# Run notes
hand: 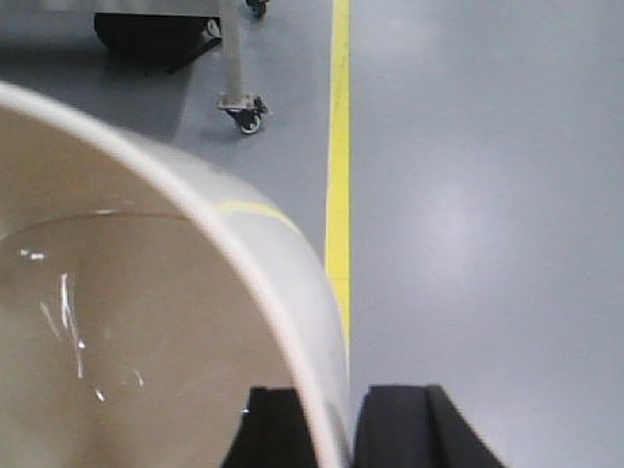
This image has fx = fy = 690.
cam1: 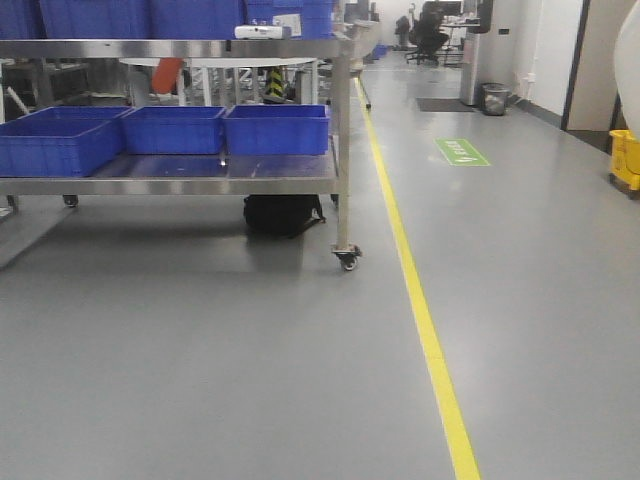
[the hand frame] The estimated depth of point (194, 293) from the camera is 0.18 m.
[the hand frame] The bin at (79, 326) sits 0.18 m from the camera.
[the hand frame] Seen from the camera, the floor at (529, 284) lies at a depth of 1.48 m.
